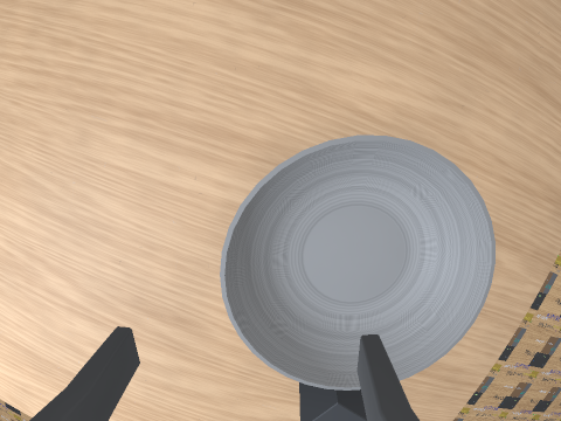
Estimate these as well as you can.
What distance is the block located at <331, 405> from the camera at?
24.0 centimetres

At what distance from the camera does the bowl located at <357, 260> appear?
26.3 centimetres

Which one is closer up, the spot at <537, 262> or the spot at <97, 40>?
the spot at <97, 40>

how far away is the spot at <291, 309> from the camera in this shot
26.6 centimetres

